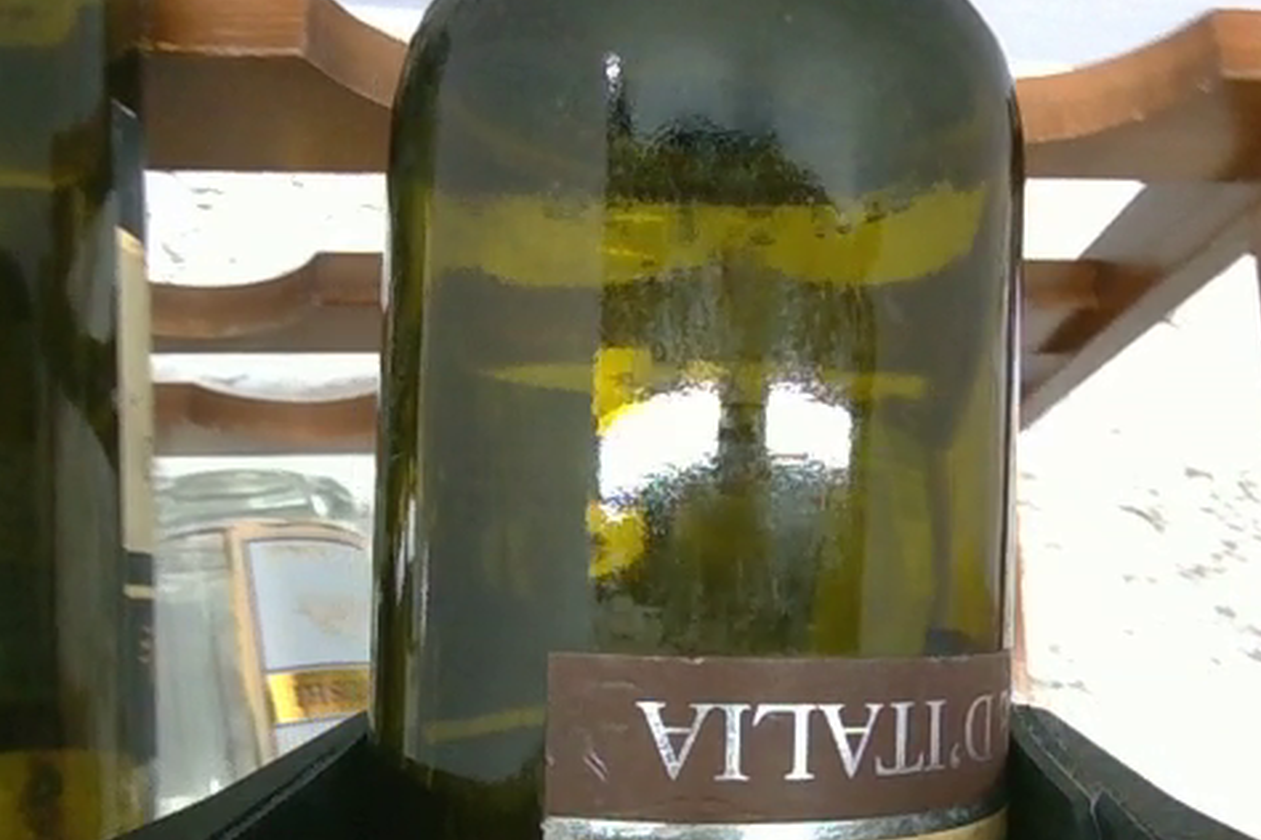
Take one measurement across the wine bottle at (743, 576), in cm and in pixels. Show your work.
Physical span ≈ 6.5 cm
Edge pixels: (380, 568), (1010, 582)
Span in the image = √((1010 − 380)² + (582 − 568)²) = 630 px
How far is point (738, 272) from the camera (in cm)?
10.4
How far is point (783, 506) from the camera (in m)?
0.104
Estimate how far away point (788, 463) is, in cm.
10.4
